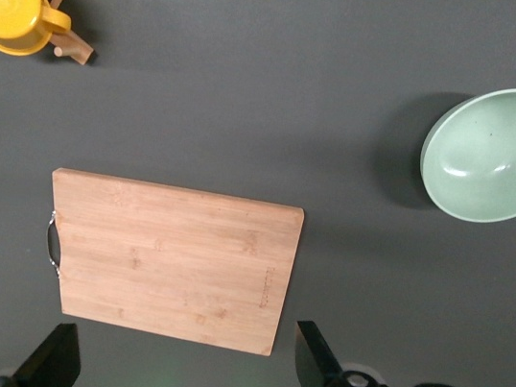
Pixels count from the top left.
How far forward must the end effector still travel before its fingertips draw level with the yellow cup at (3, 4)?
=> Approximately 0.184 metres.
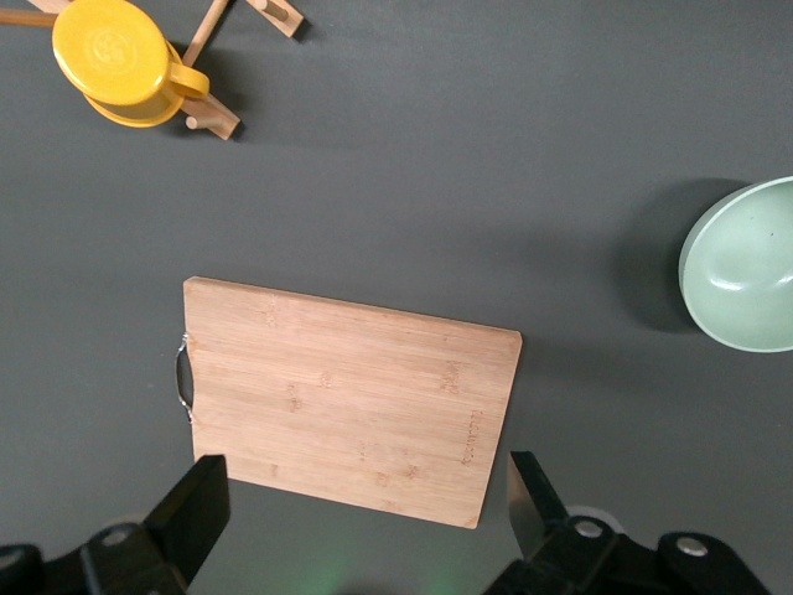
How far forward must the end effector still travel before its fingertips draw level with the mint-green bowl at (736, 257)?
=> Approximately 0.234 metres.
